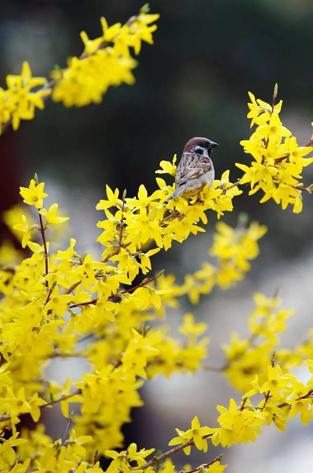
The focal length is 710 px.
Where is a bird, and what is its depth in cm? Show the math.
Location: (194, 168)
Endpoints: (183, 197), (205, 138)
Size in pixels = sqrt((205 - 183)**2 + (197 - 138)**2) = 63 px
Real size ~ 9.9 cm
Depth = focal length * real size / size in pixels = 710 * 9.9 / 63 = 111.6 cm
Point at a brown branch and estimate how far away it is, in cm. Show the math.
Location: (118, 293)
Endpoints: (69, 308), (159, 276)
Size in pixels = sqrt((159 - 69)**2 + (308 - 276)**2) = 96 px
Real size ~ 14.7 cm
Depth = focal length * real size / size in pixels = 710 * 14.7 / 96 = 108.7 cm
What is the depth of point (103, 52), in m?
1.46
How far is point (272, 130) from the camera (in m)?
1.03
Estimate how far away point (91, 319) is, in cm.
108.7
